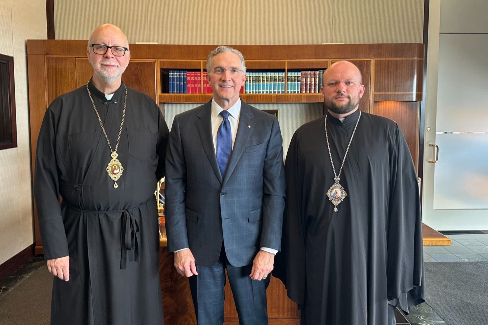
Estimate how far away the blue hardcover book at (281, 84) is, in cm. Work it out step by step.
Opposite edges: (281, 72), (281, 93)
Physical span ≈ 25.2 cm
Apparent span = 93 - 72 = 21 px
Focal length ≈ 390 px
Depth = focal length · physical span / apparent span = 390 · 25.2 / 21 = 468.0 cm
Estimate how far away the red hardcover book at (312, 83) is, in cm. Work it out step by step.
Opposite edges: (312, 70), (311, 93)
Physical span ≈ 26.4 cm
Apparent span = √((312 - 311)² + (93 - 70)²) = 23 px
Depth = focal length · physical span / apparent span = 390 · 26.4 / 23 = 447.7 cm
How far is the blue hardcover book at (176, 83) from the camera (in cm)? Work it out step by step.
Opposite edges: (175, 70), (175, 93)
Physical span ≈ 27.1 cm
Apparent span = 93 - 70 = 23 px
Depth = focal length · physical span / apparent span = 390 · 27.1 / 23 = 459.5 cm
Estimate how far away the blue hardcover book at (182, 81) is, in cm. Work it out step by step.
Opposite edges: (182, 70), (182, 93)
Physical span ≈ 26.9 cm
Apparent span = 93 - 70 = 23 px
Depth = focal length · physical span / apparent span = 390 · 26.9 / 23 = 456.1 cm
